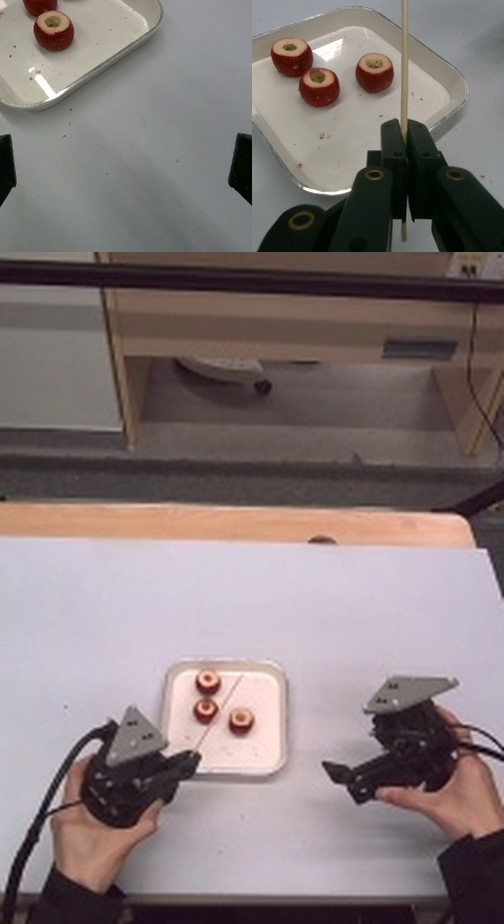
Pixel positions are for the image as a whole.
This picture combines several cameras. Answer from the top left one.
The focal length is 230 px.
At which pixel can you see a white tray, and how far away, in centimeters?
[9,79], 16.8 centimeters

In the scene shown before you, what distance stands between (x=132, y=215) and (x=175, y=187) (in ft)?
0.10

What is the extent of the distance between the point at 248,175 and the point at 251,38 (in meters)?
0.16

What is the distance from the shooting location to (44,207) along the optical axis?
0.439 ft

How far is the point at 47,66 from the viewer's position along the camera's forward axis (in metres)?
0.17

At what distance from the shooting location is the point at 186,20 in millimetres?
210

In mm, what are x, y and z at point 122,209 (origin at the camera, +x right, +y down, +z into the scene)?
(-3, 50, 137)

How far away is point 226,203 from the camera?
14.4 centimetres

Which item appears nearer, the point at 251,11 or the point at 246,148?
the point at 246,148

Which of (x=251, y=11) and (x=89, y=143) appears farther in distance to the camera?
(x=251, y=11)

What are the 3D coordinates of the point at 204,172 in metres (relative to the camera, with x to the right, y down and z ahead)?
(0.049, 0.030, 0.151)

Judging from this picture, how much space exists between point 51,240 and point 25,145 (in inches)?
2.49

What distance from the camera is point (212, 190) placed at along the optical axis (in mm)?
147

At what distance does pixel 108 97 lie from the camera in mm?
171

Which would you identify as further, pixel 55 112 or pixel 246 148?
pixel 55 112

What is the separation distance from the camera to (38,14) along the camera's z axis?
191 millimetres

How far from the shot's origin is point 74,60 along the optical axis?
0.18 m

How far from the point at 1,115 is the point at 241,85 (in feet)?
0.59
